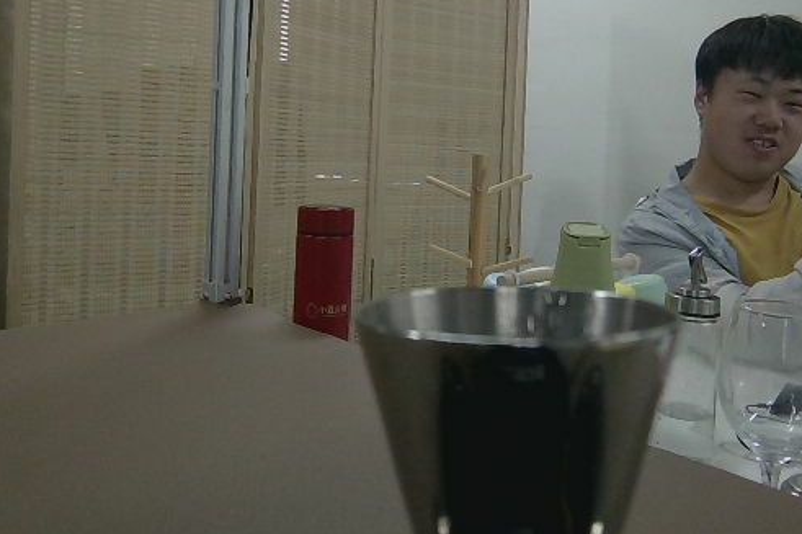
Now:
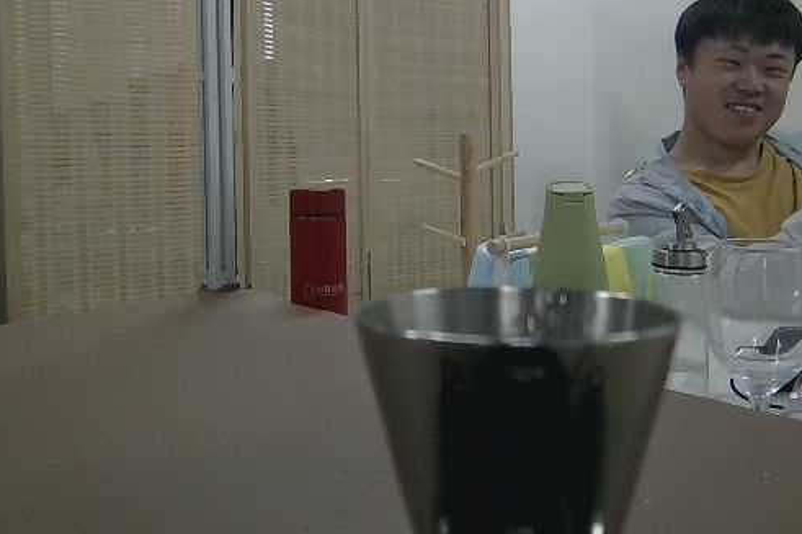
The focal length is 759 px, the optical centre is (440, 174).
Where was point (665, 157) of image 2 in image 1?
[678, 185]
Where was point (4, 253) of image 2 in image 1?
[6, 244]
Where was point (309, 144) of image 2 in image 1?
[319, 148]
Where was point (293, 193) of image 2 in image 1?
[302, 209]
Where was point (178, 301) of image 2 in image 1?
[178, 312]
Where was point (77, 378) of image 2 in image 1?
[70, 398]
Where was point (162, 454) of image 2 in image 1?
[151, 498]
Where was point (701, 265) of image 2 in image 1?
[714, 313]
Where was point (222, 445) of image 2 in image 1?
[214, 490]
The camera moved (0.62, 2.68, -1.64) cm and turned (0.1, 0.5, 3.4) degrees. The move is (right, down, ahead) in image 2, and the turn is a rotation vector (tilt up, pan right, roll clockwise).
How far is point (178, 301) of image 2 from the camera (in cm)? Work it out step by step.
In image 1: (178, 312)
Lens distortion: small
Corrected for the turn = (178, 312) rotated by (-0.1, -0.5, -3.4) degrees = (179, 329)
Shift in y = 329 - 301 = 28 px
Pixels from centre = 329 - 174 = 155 px
Depth = (focal length * move down - pixels from centre * move ahead) / shift = (759 * 2.68 - 155 * (-1.64)) / 28 = (2034.12 - (-254.2)) / 28 = 2288.32 / 28 = 81.7 cm
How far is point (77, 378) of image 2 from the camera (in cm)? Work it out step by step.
In image 1: (70, 398)
Lens distortion: small
Corrected for the turn = (70, 398) rotated by (-0.1, -0.5, -3.4) degrees = (76, 422)
Shift in y = 422 - 378 = 44 px
Pixels from centre = 422 - 174 = 248 px
Depth = (focal length * move down - pixels from centre * move ahead) / shift = (759 * 2.68 - 248 * (-1.64)) / 44 = (2034.12 - (-406.72)) / 44 = 2440.84 / 44 = 55.5 cm
